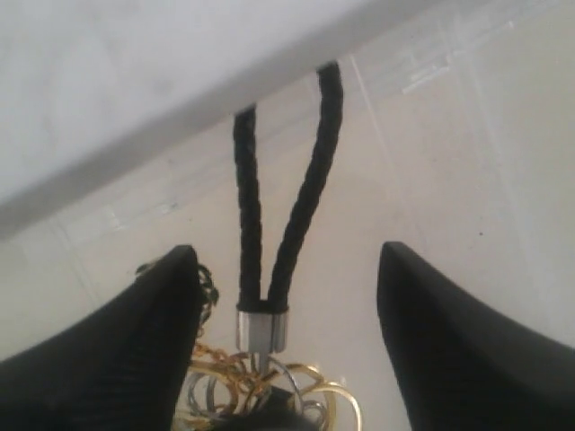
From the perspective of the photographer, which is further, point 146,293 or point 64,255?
point 64,255

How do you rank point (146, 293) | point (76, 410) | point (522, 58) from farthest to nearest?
1. point (522, 58)
2. point (146, 293)
3. point (76, 410)

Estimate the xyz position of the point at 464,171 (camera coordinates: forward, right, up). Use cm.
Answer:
(28.8, 11.6, 1.5)

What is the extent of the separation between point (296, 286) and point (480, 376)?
0.762ft

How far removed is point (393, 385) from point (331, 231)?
0.20 meters

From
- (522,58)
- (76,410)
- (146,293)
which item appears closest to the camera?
(76,410)

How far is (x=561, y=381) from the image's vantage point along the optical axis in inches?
2.55

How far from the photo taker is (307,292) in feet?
0.96

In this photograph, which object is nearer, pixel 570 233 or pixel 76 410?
pixel 76 410

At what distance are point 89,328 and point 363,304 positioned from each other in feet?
0.77

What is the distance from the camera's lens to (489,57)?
0.28 meters

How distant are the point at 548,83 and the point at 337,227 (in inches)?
6.39

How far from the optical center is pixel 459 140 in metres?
0.29

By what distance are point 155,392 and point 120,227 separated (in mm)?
221

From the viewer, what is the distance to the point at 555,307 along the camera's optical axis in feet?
0.95

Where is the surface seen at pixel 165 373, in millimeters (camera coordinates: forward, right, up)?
(100, -27, -40)

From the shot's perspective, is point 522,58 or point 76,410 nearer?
point 76,410

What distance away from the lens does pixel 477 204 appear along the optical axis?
0.29 m

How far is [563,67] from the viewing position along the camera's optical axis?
28.4 centimetres

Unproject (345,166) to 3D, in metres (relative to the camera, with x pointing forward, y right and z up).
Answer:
(0.290, 0.039, 0.019)

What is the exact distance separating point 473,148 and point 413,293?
0.21m

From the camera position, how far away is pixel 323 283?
0.961 feet

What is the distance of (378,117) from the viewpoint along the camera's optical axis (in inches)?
11.34
